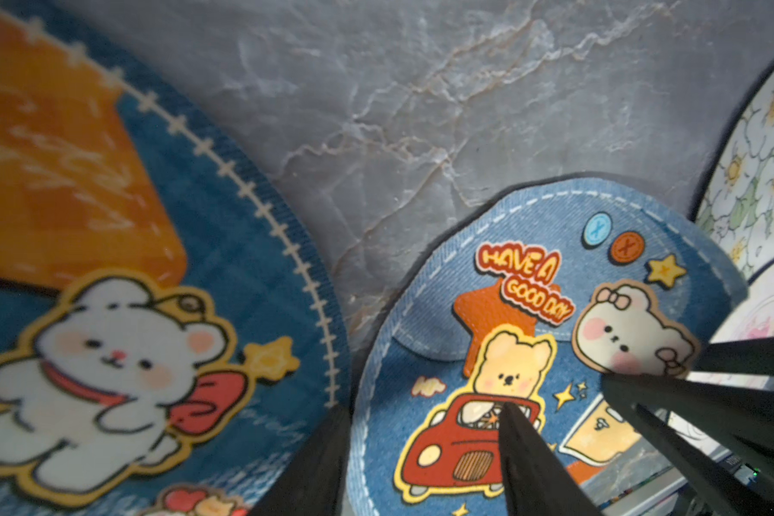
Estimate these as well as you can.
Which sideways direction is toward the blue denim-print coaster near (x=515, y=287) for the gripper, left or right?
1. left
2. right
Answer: 2. right
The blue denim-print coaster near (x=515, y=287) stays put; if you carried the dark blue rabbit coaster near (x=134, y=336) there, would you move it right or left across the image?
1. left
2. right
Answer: 2. right
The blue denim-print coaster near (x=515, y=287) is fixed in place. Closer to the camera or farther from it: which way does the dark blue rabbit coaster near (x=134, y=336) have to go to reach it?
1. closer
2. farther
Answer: 2. farther
